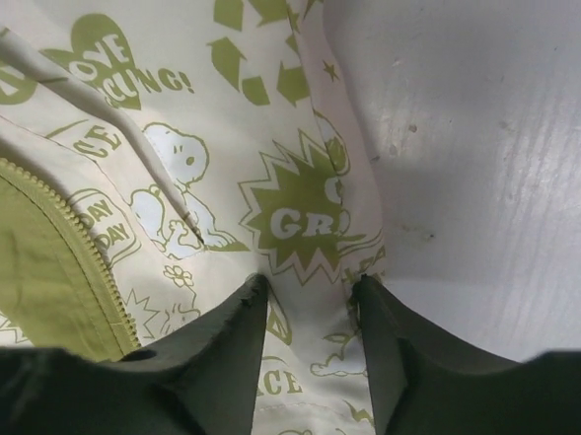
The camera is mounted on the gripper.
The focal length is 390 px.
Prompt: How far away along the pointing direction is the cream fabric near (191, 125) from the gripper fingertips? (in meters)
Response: 0.024 m

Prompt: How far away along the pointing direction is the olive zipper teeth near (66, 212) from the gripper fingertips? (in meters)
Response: 0.029 m

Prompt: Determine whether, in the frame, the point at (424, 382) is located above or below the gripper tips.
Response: Below

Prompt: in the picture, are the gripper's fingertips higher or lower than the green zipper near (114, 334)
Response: Higher

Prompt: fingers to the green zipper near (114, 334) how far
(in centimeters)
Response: 10.7 cm

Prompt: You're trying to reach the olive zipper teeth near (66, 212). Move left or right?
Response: Left

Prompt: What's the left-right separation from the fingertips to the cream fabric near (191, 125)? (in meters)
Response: Left 0.038 m

